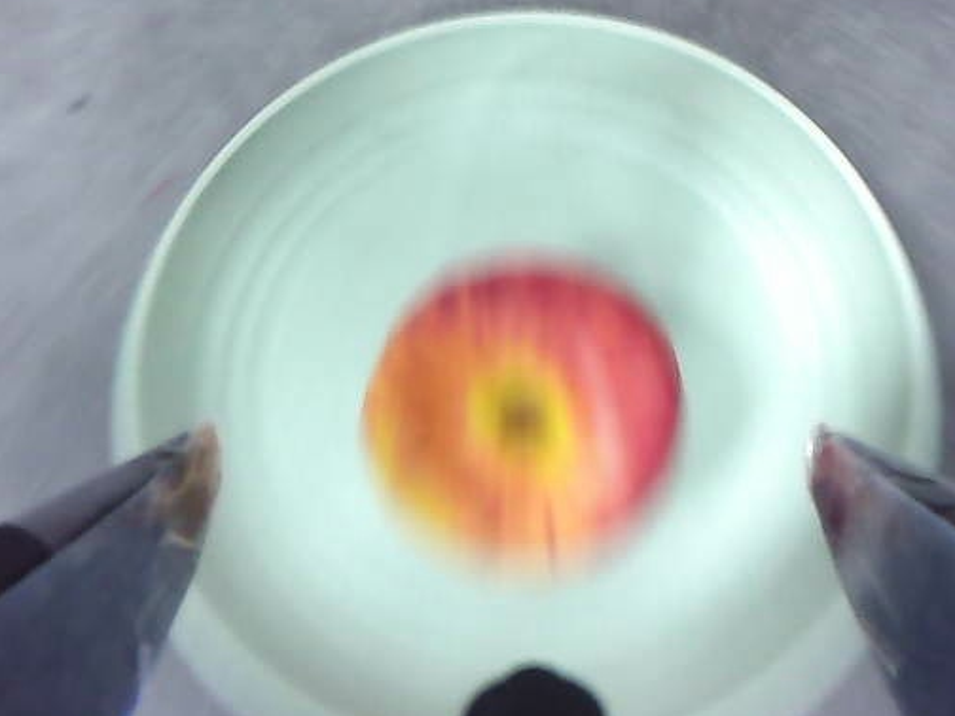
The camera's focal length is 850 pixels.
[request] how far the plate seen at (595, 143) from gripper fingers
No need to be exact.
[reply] 0.14m
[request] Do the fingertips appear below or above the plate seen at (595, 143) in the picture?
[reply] below
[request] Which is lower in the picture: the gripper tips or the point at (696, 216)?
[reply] the gripper tips
